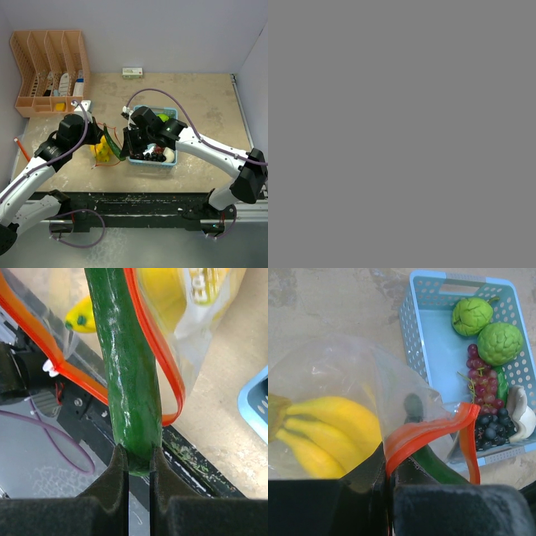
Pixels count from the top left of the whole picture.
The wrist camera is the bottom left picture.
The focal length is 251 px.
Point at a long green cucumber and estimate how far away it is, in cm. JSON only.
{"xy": [128, 363], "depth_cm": 12.4}
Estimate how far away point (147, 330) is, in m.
0.121
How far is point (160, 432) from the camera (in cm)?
14.2
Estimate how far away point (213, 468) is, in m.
0.329
